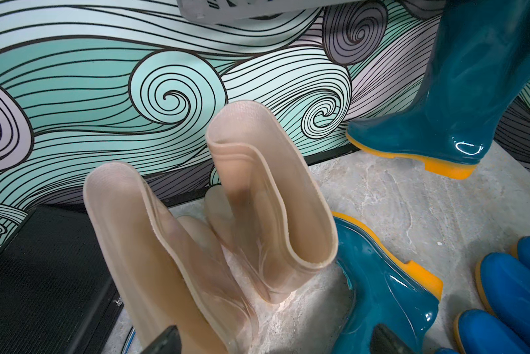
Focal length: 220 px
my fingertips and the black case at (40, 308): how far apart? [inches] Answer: 16.3
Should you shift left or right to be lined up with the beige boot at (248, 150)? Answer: left
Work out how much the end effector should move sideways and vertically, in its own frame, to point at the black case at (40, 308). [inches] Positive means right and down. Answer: [-13.3, 7.1]
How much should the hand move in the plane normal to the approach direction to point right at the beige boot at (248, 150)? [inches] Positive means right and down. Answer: [-0.9, -1.6]
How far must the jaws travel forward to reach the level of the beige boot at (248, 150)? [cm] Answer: 12.0
